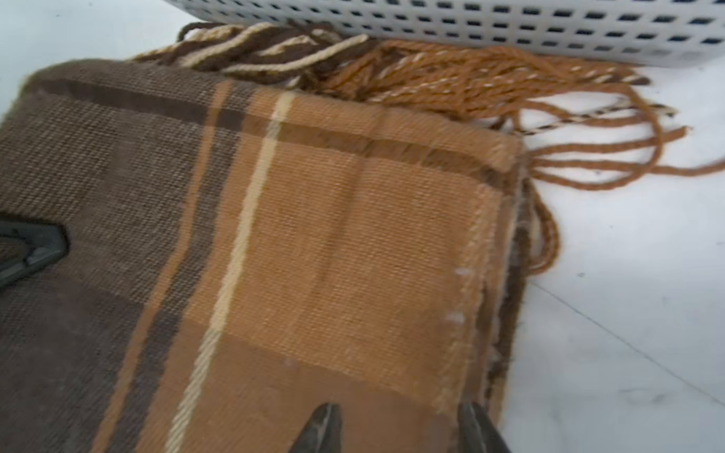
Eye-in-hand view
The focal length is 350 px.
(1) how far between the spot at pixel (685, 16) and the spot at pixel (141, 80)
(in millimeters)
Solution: ~223mm
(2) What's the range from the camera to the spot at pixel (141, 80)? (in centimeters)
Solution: Depth: 18.0cm.
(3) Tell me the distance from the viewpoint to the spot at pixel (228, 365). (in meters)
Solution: Roughly 0.151m from the viewpoint.
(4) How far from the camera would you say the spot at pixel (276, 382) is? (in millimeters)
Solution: 145mm.
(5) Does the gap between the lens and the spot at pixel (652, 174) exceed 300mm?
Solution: No.
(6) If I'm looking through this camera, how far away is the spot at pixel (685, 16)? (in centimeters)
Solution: Depth: 10.3cm.
